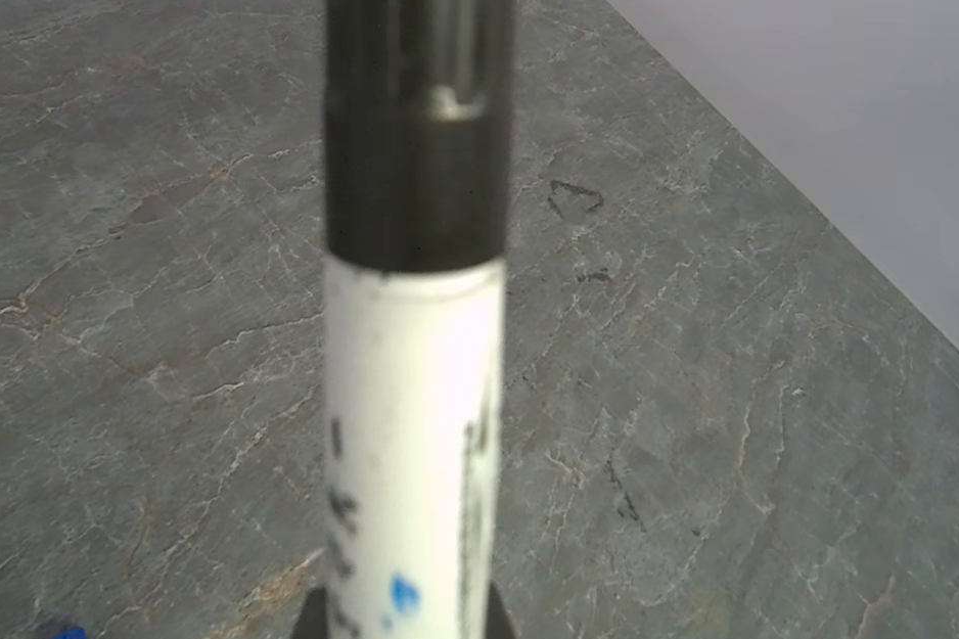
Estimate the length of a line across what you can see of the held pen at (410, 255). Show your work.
Real size ≈ 1.3 cm
Edge pixels: (327, 253), (502, 258)
Apparent size = √((502 − 327)² + (258 − 253)²) = 175 px
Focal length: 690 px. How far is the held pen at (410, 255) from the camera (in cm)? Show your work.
Distance = focal length × real size / apparent size = 690 × 1.3 / 175 = 5.1 cm
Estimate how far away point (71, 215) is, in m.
0.348
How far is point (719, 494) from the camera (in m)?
0.367
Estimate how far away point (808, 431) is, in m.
0.415
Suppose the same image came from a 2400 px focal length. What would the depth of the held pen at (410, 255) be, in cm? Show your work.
Distance = focal length × real size / apparent size = 2400 × 1.3 / 175 = 17.8 cm
